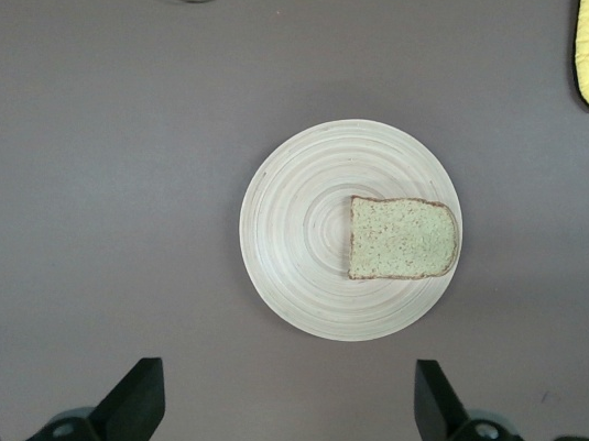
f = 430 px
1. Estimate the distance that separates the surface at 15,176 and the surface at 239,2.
40.8 cm.
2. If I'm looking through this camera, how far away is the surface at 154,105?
62.0 cm.
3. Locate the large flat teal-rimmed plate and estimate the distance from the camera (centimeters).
Can't see any large flat teal-rimmed plate.
